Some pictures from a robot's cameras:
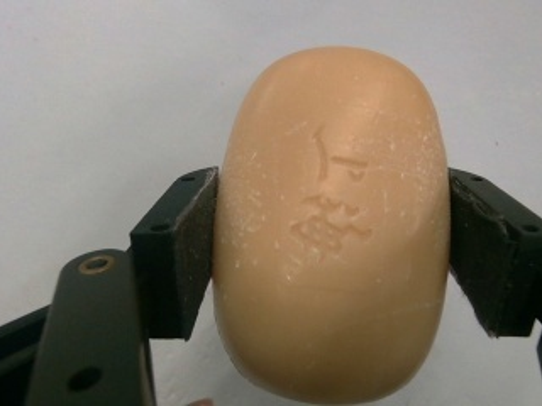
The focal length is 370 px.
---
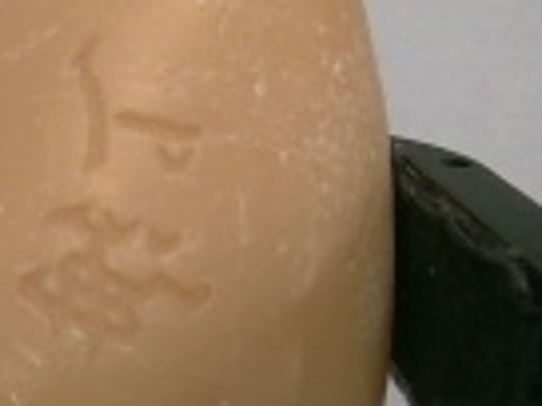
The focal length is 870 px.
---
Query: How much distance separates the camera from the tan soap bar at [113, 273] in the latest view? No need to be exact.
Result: 77 mm
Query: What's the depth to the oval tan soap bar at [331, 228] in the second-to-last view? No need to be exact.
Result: 77 mm
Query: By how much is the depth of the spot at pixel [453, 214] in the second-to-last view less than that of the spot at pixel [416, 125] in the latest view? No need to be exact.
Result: 88 mm
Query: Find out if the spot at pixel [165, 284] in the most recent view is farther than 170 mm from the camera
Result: no
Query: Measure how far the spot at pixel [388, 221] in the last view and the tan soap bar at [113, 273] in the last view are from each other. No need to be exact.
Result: 35 mm
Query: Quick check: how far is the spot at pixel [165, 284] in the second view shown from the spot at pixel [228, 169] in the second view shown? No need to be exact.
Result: 13 mm
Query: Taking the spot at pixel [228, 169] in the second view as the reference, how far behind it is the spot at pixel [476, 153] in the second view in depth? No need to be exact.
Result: 100 mm
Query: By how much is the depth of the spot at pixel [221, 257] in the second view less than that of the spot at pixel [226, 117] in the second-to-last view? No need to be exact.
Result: 107 mm
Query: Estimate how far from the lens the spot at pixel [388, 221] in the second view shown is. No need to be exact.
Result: 100 mm
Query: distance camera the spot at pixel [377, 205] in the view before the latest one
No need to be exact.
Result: 79 mm
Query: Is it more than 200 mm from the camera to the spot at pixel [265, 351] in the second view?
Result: no
